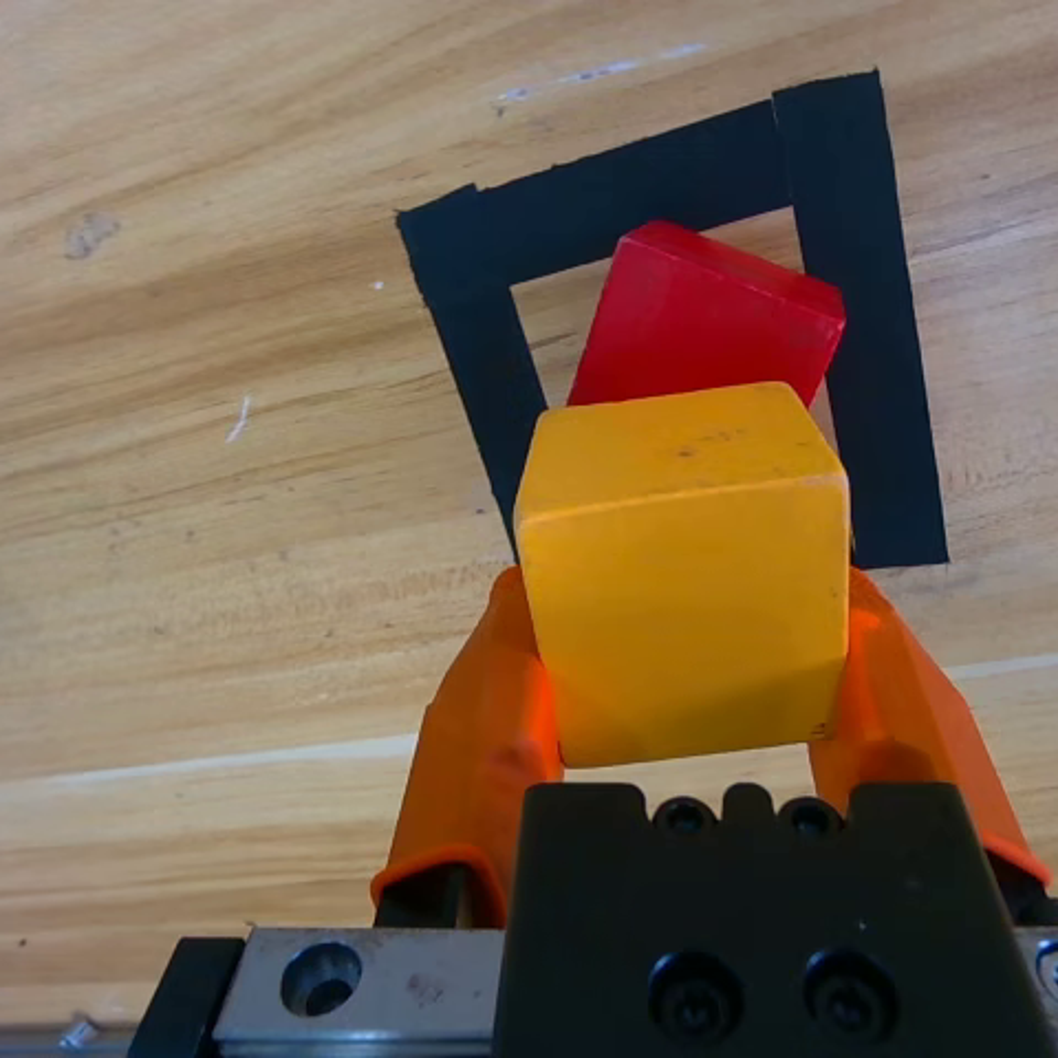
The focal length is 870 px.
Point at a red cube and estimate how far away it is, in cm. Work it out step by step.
Pixel: (704, 329)
Edges: (599, 307), (824, 377)
Size in the image = √((824 - 599)² + (377 - 307)²) = 236 px
Physical size ≈ 4.0 cm
Depth = focal length × physical size / size in the image = 870 × 4.0 / 236 = 14.7 cm
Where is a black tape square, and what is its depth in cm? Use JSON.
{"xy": [455, 263], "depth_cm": 18.8}
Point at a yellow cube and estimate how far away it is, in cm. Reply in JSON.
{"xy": [682, 563], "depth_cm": 11.2}
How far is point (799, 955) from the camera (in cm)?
6.7
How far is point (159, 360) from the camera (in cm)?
21.1
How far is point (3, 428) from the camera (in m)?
0.228
